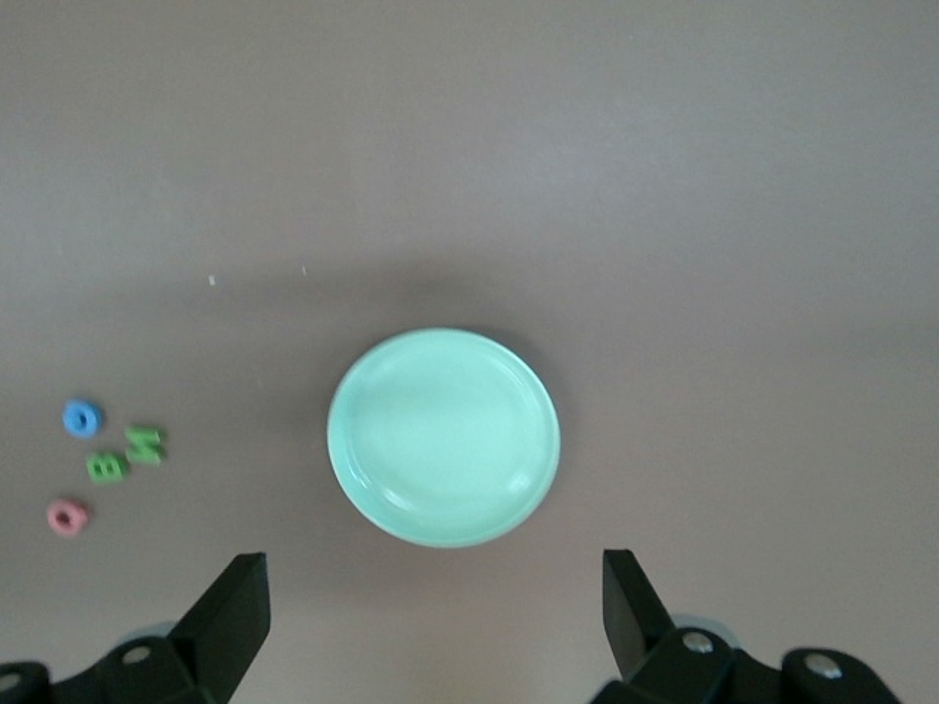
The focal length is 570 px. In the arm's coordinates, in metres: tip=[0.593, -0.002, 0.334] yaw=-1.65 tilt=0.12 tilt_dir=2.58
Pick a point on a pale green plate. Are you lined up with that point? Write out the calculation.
Pale green plate: at (445, 433)
Going straight down, the gripper lands at: (477, 342)
Gap right in the picture ≈ -0.030 m
Gap up in the picture ≈ -0.087 m
Picture right, in the arm's axes = (cos(yaw), sin(yaw)) = (cos(-1.65), sin(-1.65)) = (-0.079, -0.997)
Picture up, in the arm's axes = (-sin(yaw), cos(yaw)) = (0.997, -0.079)
Move = gap right × picture right + gap up × picture up = -0.030 × (-0.079, -0.997) + (-0.087) × (0.997, -0.079) = (-0.084, 0.037) m
Goal = tip + move = (0.593, -0.002) + (-0.084, 0.037) = (0.509, 0.035) m
Length of the move = √((-0.084)² + 0.037²) = 0.092 m
Lined up (within 0.02 m)? 0.092 ≥ 0.02, so no
